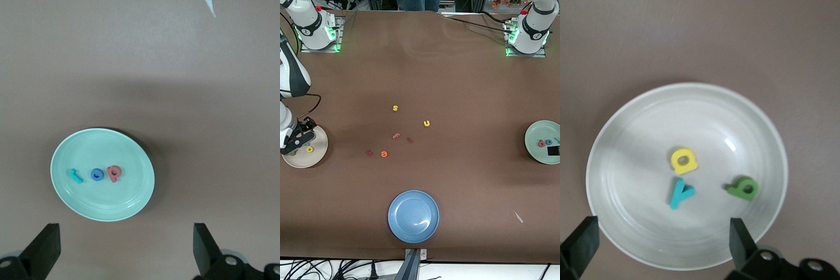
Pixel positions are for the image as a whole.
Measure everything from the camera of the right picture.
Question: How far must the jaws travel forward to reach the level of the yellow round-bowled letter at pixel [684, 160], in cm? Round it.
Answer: Approx. 7 centimeters.

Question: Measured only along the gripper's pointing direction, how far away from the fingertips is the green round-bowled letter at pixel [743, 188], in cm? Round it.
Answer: Approx. 8 centimeters.

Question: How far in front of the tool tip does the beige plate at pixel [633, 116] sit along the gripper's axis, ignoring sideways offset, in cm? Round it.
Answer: Approx. 6 centimeters.

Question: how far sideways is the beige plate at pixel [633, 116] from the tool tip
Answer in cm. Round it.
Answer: 3 centimeters left.

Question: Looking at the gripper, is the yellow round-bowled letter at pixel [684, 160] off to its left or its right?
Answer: Right.

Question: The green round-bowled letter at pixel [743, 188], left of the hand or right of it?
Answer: Right.

